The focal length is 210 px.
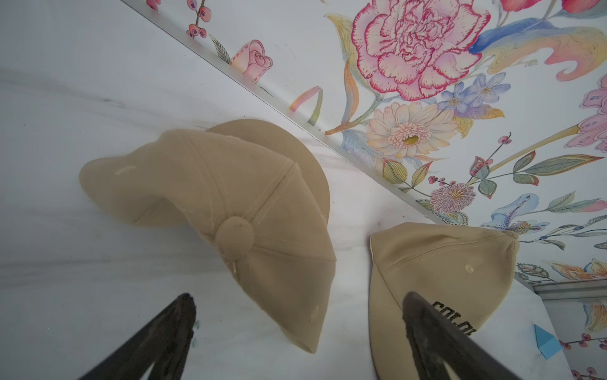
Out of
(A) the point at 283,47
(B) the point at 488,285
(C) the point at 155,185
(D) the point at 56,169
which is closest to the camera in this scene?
(C) the point at 155,185

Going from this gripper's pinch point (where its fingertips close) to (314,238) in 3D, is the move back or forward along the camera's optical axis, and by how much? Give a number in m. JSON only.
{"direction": "forward", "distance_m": 0.025}

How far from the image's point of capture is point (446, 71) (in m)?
0.275

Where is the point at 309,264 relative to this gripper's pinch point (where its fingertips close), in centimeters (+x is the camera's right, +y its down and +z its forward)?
(0.5, -1.1, 1.8)

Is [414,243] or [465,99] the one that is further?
[465,99]

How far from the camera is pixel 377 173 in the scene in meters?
0.412

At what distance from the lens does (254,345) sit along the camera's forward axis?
0.172 m

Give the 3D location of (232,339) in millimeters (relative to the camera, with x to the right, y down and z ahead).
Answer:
(-53, 112, 166)

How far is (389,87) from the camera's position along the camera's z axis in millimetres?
302

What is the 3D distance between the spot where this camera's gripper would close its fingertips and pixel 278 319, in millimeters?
16

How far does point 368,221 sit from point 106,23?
1.233 ft

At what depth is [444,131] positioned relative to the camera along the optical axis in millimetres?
336

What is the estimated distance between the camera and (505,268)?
0.232 m

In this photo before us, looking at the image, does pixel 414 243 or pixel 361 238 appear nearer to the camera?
pixel 414 243

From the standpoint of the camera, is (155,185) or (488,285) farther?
(488,285)

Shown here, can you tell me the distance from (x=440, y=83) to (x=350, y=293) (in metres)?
0.279

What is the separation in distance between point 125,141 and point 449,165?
46.3cm

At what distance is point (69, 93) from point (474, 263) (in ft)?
1.368

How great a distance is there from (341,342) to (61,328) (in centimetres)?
21.0

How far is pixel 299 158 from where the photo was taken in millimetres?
253

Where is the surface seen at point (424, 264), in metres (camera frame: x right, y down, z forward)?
(0.140, 0.084, 0.240)

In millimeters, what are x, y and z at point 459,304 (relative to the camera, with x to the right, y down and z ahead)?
(171, 120, 229)

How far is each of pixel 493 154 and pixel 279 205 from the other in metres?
0.418

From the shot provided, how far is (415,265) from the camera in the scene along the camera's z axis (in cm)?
24.3

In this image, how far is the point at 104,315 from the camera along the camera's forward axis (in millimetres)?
136

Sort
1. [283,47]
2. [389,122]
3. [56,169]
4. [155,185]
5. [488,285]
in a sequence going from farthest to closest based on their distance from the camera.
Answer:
[389,122] > [283,47] > [488,285] > [56,169] > [155,185]

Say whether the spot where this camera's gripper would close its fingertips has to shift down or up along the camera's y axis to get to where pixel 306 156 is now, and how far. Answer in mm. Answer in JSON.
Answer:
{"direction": "up", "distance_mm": 84}
